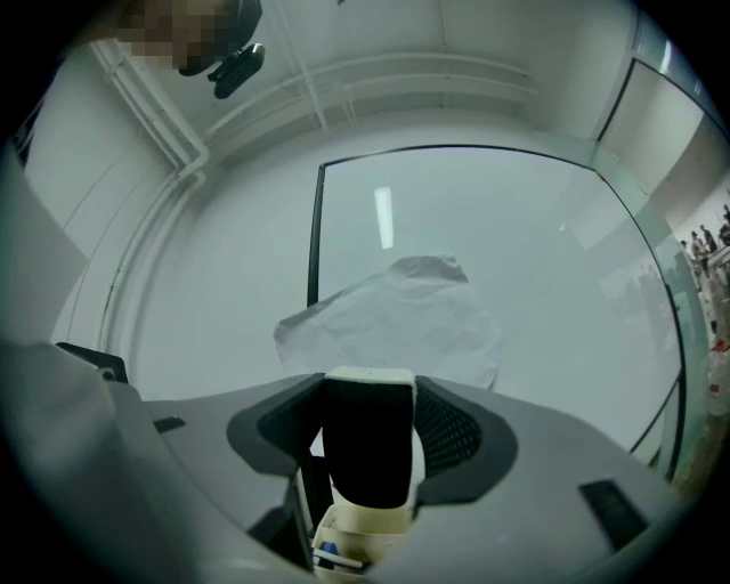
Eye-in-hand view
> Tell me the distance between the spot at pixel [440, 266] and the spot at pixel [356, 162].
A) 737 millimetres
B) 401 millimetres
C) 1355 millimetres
B)
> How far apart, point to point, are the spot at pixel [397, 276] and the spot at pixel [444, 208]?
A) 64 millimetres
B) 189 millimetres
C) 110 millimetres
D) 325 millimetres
B)
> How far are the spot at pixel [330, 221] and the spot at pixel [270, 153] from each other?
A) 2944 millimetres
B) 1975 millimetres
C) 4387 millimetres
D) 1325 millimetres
B)
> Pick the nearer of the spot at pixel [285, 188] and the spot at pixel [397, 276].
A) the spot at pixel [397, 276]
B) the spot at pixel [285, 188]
A)
